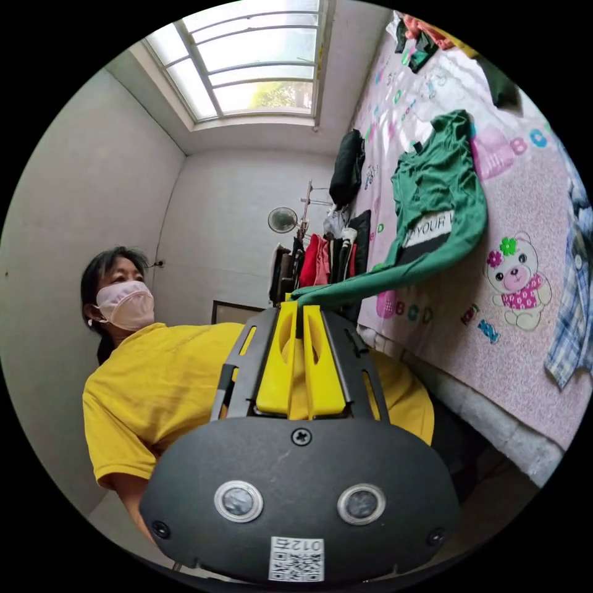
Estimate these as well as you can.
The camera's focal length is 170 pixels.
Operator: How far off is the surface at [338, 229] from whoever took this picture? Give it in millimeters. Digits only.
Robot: 1411
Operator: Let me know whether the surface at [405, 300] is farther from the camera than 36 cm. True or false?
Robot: True
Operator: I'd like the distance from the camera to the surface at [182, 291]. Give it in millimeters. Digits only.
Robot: 2475
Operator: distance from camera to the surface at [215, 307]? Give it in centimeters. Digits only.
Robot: 248.6
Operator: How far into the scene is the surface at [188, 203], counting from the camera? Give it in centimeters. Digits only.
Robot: 230.9
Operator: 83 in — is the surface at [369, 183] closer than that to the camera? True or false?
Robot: True
